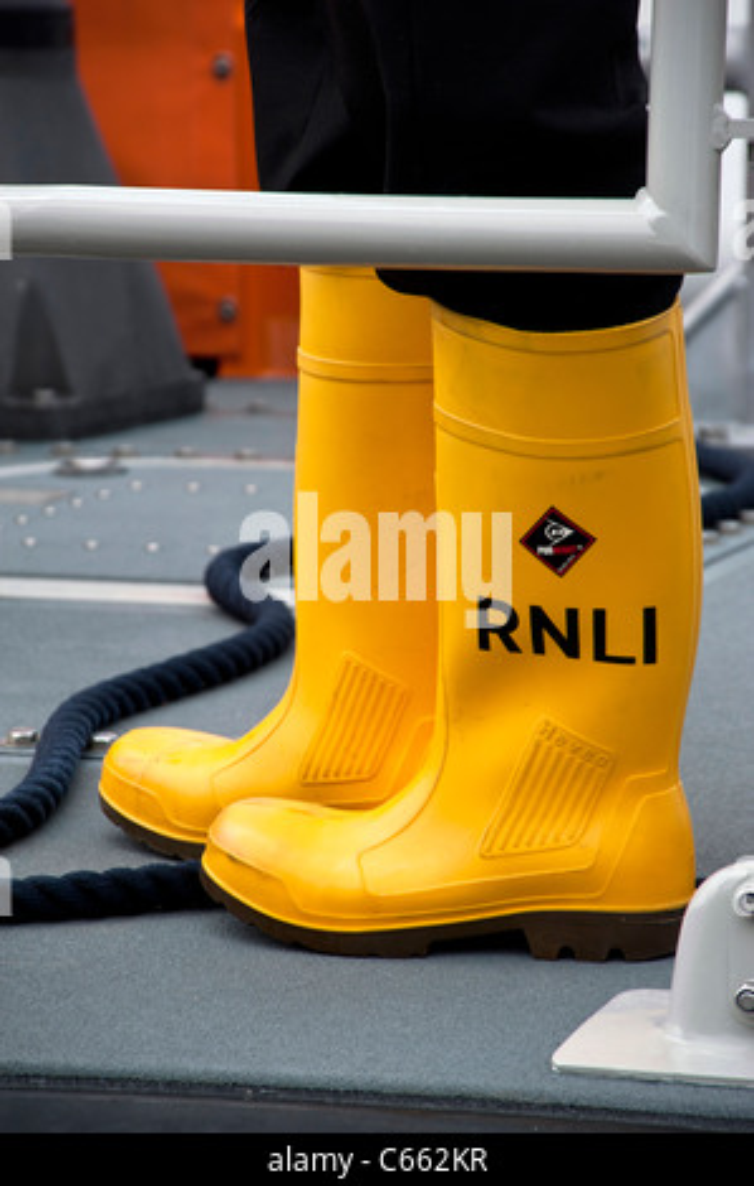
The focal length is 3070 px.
1. How long do you think the boot sole near (x=525, y=924) is? Measure in m. Digits only.
0.29
